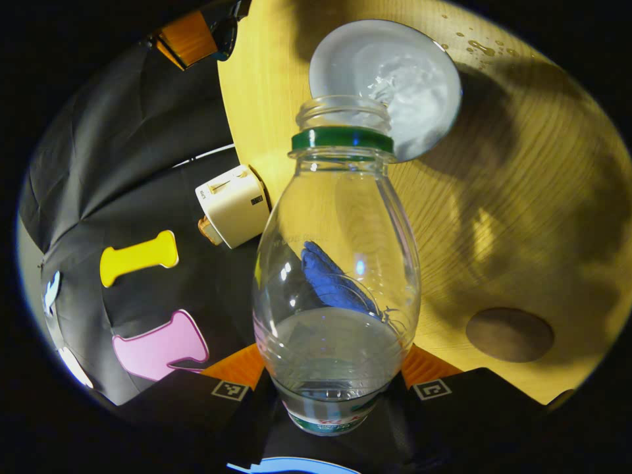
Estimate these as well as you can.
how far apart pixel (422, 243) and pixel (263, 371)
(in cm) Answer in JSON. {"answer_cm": 17.1}
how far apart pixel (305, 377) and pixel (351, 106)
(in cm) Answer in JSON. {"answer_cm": 11.7}
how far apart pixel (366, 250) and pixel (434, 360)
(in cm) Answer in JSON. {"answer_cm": 8.0}
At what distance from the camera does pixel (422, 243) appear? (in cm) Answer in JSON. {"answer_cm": 17.6}
